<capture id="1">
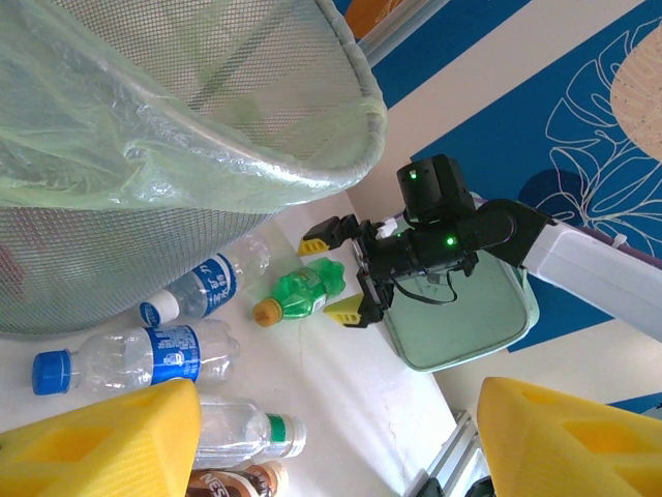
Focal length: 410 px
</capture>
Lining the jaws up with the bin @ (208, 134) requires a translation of 4.3cm to the left and 4.7cm up.
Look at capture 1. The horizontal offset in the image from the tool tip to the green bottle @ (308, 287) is 3.2cm to the left.
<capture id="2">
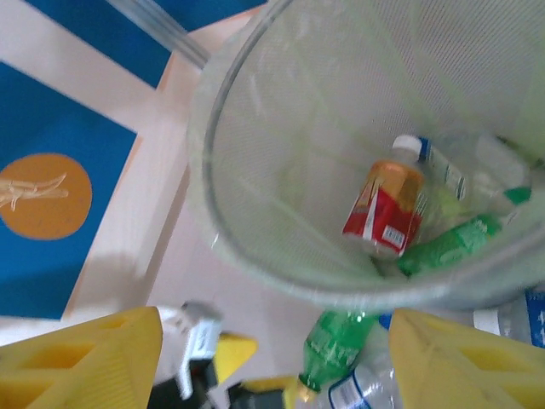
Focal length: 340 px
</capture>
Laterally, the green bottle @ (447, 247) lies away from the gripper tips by 18.3cm to the right.
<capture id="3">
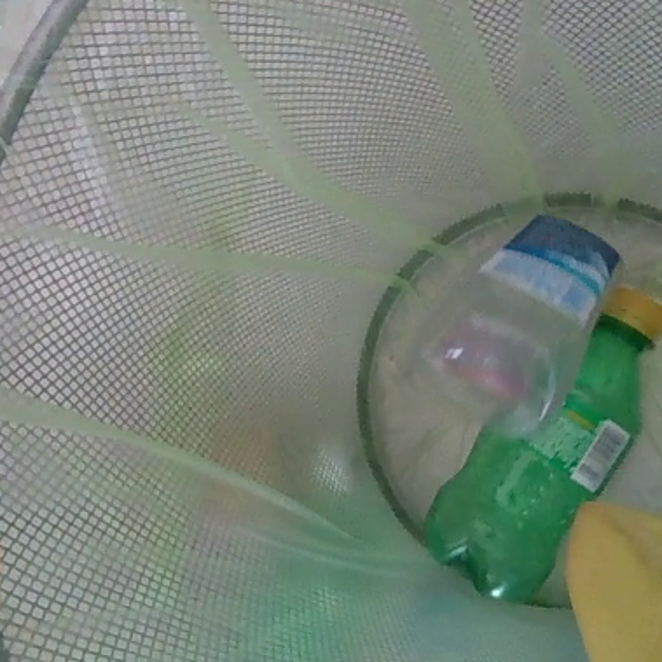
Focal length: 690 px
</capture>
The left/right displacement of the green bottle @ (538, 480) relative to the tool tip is 11.9cm to the right.
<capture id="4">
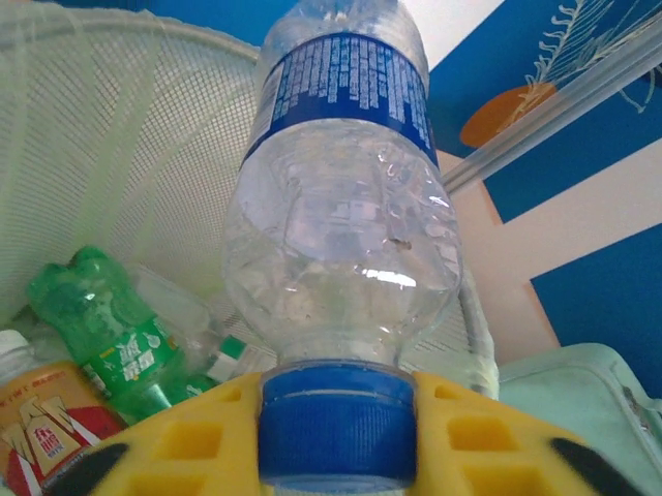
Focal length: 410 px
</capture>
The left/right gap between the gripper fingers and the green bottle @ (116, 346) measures 15.5cm to the left.
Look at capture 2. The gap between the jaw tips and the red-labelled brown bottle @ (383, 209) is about 29.3cm.
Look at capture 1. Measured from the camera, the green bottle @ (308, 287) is 50.0cm away.
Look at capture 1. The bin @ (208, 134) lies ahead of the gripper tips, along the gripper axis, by 6.8cm.
